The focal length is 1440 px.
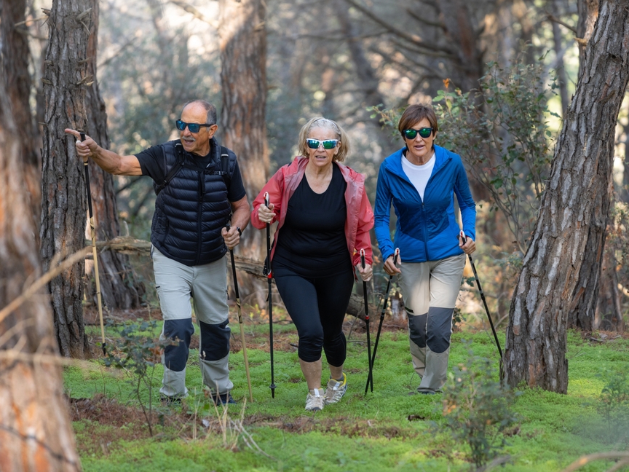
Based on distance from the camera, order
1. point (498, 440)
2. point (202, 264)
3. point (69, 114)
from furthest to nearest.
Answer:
point (69, 114) → point (202, 264) → point (498, 440)

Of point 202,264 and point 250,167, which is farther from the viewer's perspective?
point 250,167

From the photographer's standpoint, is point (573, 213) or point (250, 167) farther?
point (250, 167)

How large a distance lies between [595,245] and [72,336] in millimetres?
6387

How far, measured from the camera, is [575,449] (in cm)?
879

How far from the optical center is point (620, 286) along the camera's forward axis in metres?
19.9

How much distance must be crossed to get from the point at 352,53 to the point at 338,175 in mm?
30780

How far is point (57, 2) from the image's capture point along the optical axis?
12773 mm

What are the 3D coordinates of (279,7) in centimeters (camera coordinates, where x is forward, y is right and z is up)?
(5469, -131, 865)

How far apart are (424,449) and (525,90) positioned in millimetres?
8449

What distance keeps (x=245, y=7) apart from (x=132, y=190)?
11.9m

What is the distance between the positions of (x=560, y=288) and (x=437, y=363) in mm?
1146

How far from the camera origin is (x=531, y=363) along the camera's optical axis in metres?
11.1

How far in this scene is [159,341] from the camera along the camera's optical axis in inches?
363

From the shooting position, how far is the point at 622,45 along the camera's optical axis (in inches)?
424

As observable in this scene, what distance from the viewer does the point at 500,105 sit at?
1672 cm

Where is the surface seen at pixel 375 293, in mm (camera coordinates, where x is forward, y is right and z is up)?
(17980, 758, -722)

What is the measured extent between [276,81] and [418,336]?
37175 mm

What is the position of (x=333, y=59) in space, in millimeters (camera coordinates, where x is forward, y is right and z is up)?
(56050, 722, 6862)

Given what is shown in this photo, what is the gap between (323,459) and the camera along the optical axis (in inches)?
332

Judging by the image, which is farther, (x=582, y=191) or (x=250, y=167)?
(x=250, y=167)

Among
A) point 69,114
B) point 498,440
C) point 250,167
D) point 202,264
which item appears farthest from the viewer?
point 250,167

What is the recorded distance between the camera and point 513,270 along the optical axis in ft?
58.9
